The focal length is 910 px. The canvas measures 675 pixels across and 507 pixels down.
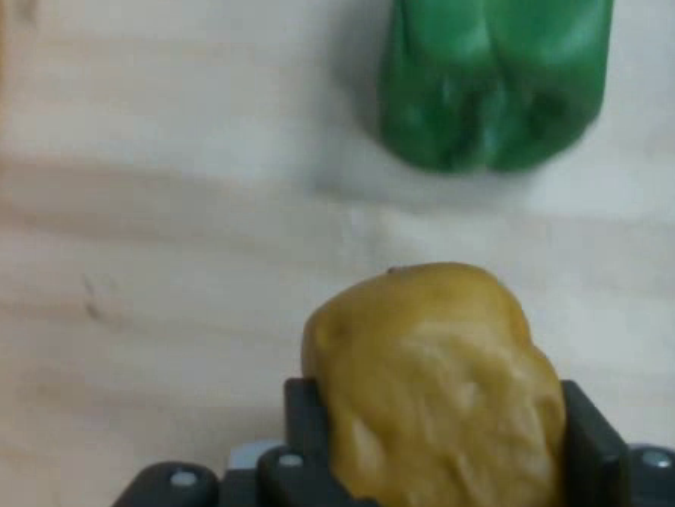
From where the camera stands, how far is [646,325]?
281mm

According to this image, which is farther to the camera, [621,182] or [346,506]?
[621,182]

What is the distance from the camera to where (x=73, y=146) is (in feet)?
0.971

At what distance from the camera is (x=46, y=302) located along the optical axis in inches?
11.03

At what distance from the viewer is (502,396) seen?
0.529ft

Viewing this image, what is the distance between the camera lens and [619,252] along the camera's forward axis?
28.7 cm

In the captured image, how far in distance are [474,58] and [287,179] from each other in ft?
0.246

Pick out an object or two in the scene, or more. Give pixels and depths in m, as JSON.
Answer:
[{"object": "pepper", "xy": [495, 28], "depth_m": 0.245}, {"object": "potato", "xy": [440, 415], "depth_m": 0.159}]

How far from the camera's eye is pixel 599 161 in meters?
0.296

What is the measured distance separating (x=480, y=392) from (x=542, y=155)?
0.453 feet

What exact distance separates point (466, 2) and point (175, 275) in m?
0.118

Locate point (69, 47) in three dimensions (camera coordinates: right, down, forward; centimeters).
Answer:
(-9.1, -7.0, 30.8)

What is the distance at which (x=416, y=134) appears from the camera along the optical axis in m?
0.280

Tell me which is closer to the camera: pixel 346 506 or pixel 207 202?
pixel 346 506

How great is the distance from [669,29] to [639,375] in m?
0.116

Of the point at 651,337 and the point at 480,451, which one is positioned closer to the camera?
the point at 480,451

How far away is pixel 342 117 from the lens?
0.985 ft

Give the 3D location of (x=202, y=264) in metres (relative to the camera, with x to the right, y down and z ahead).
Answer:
(-0.042, 0.004, 0.285)
